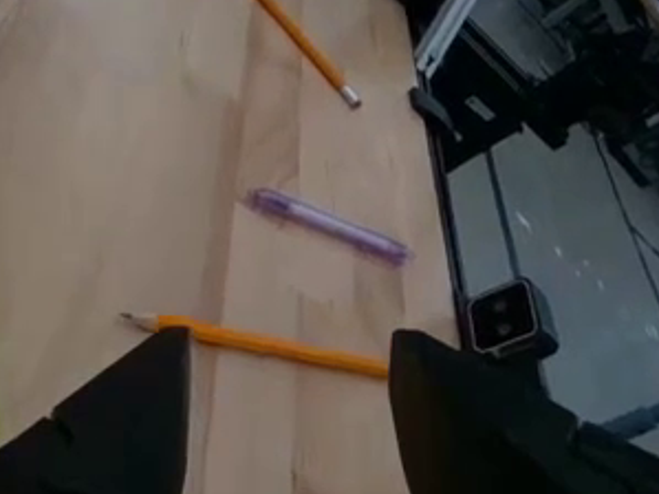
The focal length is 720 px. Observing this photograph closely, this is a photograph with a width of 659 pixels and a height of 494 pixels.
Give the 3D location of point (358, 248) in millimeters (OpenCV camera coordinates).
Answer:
(16, 1, 460)

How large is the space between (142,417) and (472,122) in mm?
872

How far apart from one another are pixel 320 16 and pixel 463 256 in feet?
0.76

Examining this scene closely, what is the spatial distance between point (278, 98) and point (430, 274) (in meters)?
0.16

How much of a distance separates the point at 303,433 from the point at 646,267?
4.49 metres

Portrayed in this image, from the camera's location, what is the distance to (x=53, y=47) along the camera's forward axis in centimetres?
33.7

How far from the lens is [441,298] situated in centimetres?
51.3

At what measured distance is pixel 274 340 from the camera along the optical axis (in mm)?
347

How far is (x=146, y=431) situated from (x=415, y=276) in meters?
0.43

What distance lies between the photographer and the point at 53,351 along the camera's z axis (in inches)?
10.15

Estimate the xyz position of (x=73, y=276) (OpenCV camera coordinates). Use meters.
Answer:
(-0.105, 0.012, 0.281)

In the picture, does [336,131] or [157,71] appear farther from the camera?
[336,131]

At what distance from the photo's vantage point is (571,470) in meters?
0.07

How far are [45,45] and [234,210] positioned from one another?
0.13 m

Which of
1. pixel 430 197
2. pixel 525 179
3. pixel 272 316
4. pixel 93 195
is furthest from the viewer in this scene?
pixel 525 179

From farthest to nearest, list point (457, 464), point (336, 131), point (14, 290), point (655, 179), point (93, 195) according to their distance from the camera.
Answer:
1. point (655, 179)
2. point (336, 131)
3. point (93, 195)
4. point (14, 290)
5. point (457, 464)

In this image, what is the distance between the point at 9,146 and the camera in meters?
0.29

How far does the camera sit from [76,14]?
14.28 inches

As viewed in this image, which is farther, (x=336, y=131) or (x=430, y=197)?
(x=430, y=197)

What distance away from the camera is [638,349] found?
3587mm

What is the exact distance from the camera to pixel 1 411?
0.761ft

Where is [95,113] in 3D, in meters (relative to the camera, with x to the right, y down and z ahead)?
(-0.115, -0.065, 0.337)
